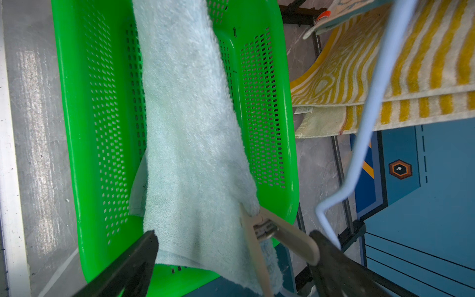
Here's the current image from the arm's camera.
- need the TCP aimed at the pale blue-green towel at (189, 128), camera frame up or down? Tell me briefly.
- Up, in its own frame.
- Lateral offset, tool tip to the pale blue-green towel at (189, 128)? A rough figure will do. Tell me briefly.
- Probably 35 mm left.
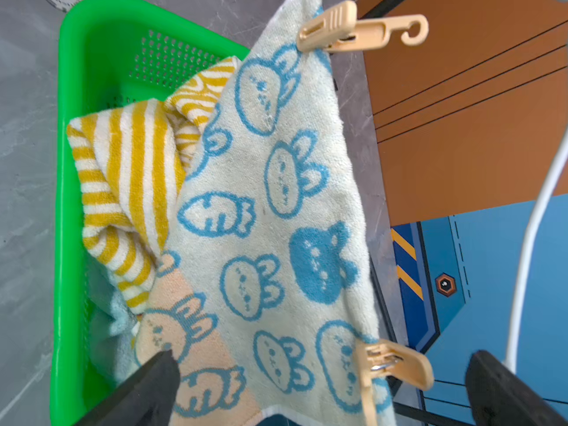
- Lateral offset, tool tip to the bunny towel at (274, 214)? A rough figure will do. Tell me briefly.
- Probably 35 mm left.
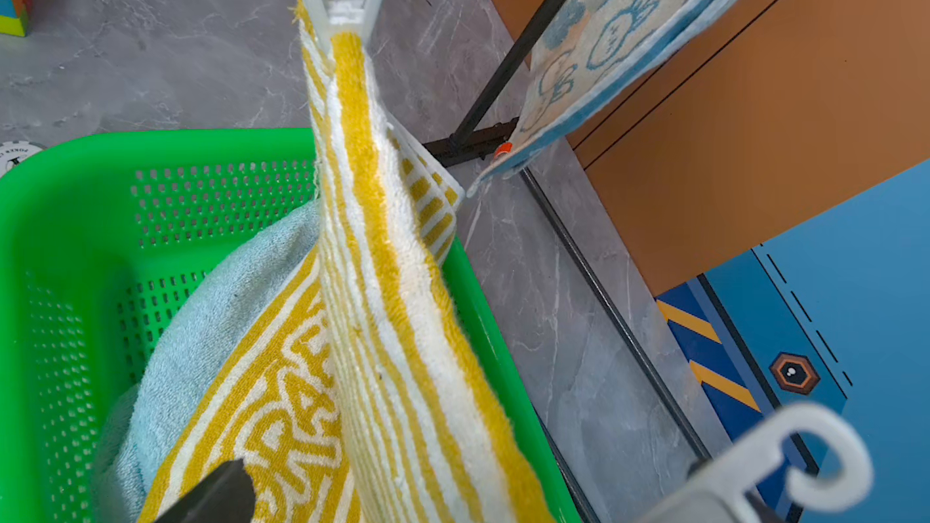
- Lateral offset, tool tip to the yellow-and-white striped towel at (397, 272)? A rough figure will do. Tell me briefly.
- Probably 19 mm left.
